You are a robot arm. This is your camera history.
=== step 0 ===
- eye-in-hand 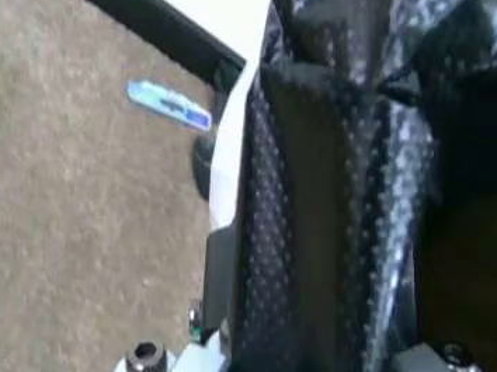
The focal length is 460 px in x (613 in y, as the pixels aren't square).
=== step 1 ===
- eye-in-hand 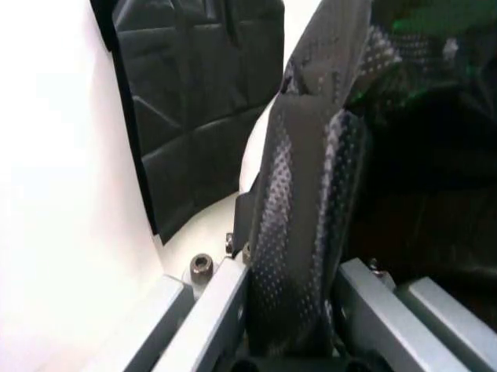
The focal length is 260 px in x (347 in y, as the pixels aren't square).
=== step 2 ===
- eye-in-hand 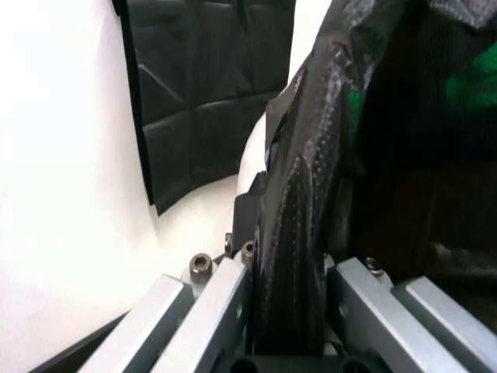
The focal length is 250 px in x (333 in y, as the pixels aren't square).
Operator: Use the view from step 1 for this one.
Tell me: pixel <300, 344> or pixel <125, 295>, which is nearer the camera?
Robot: pixel <300, 344>
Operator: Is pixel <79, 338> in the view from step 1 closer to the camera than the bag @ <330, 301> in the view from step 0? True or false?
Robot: false
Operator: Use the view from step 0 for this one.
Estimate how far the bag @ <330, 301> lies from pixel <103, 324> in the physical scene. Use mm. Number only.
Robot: 384
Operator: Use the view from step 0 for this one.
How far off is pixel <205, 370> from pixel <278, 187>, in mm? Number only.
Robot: 29
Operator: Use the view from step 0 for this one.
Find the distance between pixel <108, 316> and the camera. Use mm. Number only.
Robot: 426
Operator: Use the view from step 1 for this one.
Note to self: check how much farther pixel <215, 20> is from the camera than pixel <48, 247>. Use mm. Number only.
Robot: 62
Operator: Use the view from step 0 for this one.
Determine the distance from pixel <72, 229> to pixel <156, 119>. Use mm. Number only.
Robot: 145
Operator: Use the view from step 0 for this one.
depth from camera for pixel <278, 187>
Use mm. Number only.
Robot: 82
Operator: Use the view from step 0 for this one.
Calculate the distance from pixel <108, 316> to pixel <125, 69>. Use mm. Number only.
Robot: 215
